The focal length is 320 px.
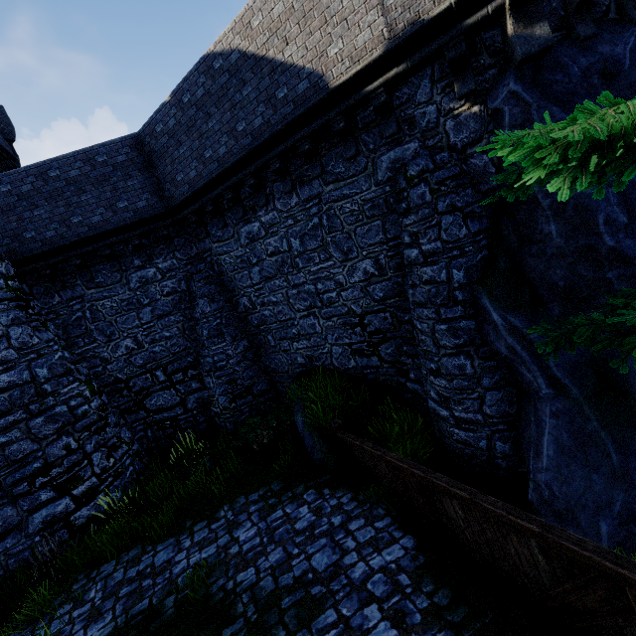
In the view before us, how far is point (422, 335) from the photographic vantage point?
6973mm

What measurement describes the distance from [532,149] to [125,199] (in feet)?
40.1

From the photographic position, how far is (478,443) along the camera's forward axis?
21.0 feet

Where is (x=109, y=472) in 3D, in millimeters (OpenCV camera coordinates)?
(-6194, 4597, 9461)

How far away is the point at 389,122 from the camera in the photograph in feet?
21.8

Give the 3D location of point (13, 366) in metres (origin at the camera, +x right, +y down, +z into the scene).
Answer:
(-8.05, 1.27, 8.41)

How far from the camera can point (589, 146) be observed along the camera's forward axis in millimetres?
1302

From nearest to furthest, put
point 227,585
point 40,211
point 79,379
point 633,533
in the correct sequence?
point 633,533, point 227,585, point 79,379, point 40,211

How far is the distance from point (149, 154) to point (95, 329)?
6379 millimetres

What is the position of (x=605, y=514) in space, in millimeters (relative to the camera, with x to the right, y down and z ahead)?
(3983, 2717, 4402)

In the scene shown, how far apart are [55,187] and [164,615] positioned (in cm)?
1196

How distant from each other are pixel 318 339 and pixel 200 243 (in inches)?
219

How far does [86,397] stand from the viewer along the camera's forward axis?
964cm

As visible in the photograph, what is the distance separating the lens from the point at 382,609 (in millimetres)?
4109

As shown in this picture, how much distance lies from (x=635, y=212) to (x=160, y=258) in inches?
489

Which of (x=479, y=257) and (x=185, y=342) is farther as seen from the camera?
(x=185, y=342)

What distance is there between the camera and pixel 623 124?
1136 millimetres

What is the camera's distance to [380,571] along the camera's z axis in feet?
15.5

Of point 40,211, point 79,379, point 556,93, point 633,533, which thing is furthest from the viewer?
point 40,211

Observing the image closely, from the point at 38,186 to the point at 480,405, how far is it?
14019 mm

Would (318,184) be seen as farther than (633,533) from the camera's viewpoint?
Yes

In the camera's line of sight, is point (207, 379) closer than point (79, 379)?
No

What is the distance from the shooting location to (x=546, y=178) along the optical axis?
80.3 inches
